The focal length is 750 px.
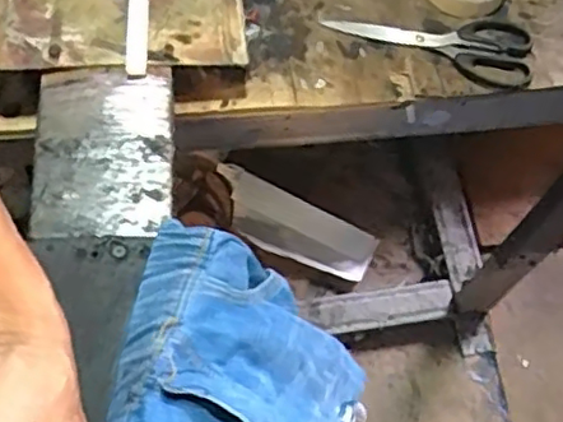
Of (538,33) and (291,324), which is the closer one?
(291,324)

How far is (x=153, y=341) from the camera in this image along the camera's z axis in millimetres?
436

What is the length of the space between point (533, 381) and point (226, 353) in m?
1.073

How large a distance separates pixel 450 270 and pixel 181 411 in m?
1.072

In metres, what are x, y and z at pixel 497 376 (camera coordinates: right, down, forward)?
(0.402, 0.307, 1.377)

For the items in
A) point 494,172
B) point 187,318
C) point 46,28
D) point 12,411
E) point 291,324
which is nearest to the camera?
point 12,411

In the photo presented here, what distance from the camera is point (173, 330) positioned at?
17.12 inches

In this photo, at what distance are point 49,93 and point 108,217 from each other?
11.2 cm

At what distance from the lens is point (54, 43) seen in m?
0.569

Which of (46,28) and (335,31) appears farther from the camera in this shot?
(335,31)

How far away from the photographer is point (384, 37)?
2.160ft

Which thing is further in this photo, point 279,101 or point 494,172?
point 494,172

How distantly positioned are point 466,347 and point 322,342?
93.3 cm

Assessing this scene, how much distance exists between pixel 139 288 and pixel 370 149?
39.63 inches

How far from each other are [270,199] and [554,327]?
2.008 feet

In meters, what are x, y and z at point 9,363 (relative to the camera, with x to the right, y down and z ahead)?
(-0.130, 0.073, 0.378)

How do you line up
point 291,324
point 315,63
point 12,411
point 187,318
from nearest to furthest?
point 12,411 → point 187,318 → point 291,324 → point 315,63

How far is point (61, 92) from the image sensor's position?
56.4 centimetres

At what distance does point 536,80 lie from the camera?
65.0cm

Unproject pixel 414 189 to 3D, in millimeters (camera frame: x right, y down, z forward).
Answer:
(259, -42, 1433)

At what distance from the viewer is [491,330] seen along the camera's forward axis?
1.403 metres

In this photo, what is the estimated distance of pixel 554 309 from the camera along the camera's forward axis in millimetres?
1448

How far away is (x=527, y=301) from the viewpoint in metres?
1.442
